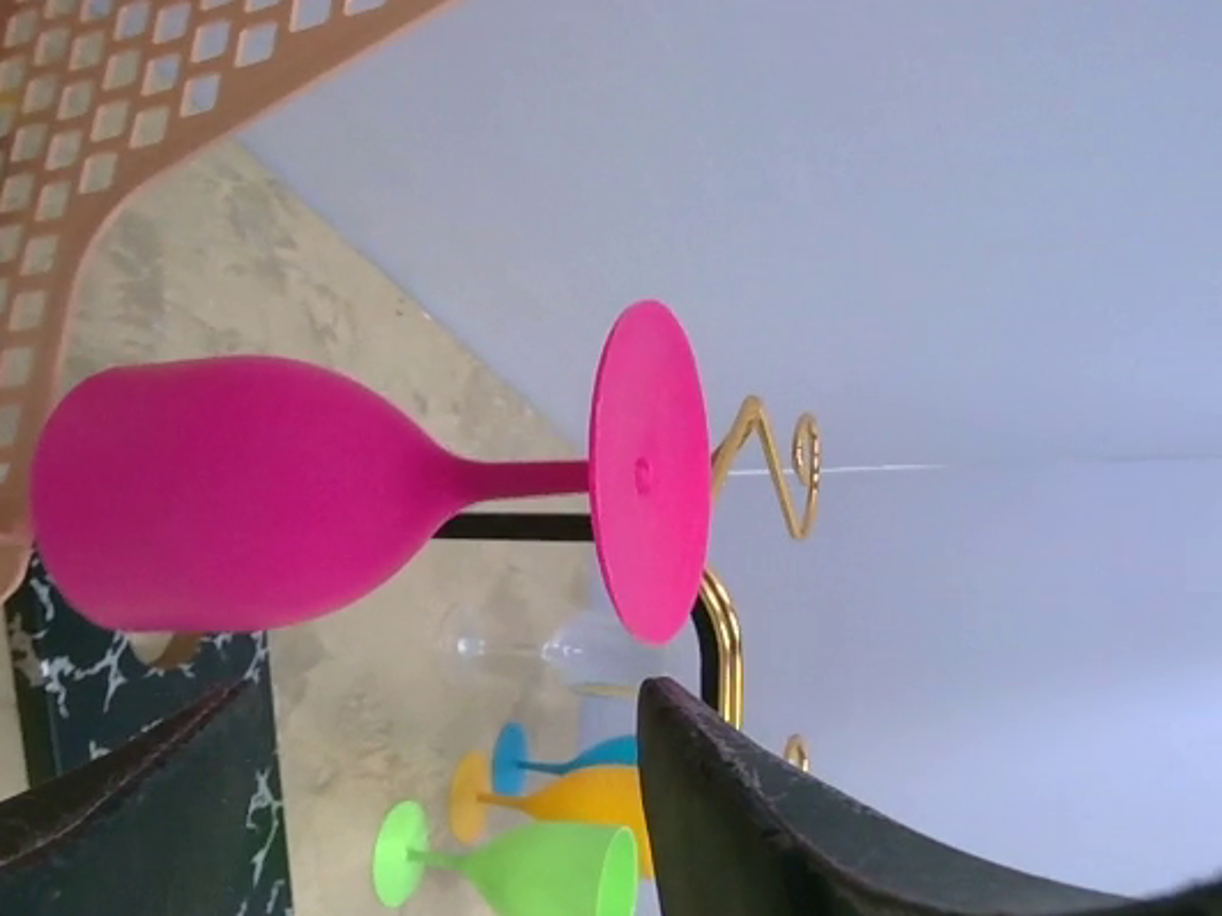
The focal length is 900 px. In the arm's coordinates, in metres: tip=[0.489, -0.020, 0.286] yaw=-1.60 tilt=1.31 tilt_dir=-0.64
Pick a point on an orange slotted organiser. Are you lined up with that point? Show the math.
Orange slotted organiser: pixel (120, 79)
Going straight down, the gripper lands: left of the image
Error right in the image ≈ 0.081 m
Error up in the image ≈ 0.199 m
Image right, in the arm's axes = (cos(yaw), sin(yaw)) = (cos(-1.60), sin(-1.60)) = (-0.029, -1.000)
Image up, in the arm's axes = (-sin(yaw), cos(yaw)) = (1.000, -0.029)
Move = error right × image right + error up × image up = 0.081 × (-0.029, -1.000) + 0.199 × (1.000, -0.029) = (0.197, -0.087) m
Goal = tip + move = (0.489, -0.020) + (0.197, -0.087) = (0.686, -0.107) m
Distance to move = √(0.197² + (-0.087)²) = 0.215 m
Lined up (within 0.02 m)? 0.215 ≥ 0.02, so no
